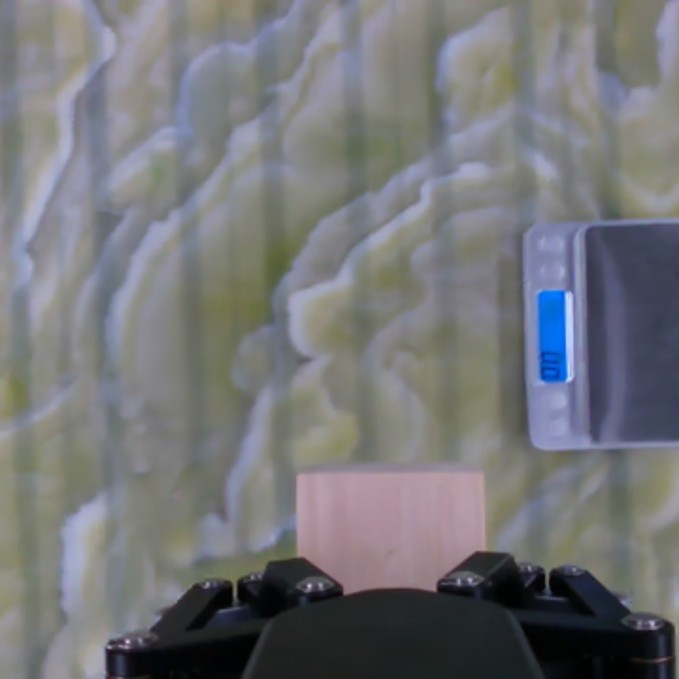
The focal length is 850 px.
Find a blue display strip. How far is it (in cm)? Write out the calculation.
Position in the image: (553, 300)
Opposite edges: (554, 291), (554, 381)
Span in pixels = 381 - 291 = 90 px
Real span: about 4.2 cm
Distance = focal length * real span / span in pixels = 850 * 4.2 / 90 = 39.7 cm
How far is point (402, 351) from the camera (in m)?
0.407
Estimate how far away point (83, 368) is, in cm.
40.4
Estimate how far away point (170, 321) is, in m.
0.404
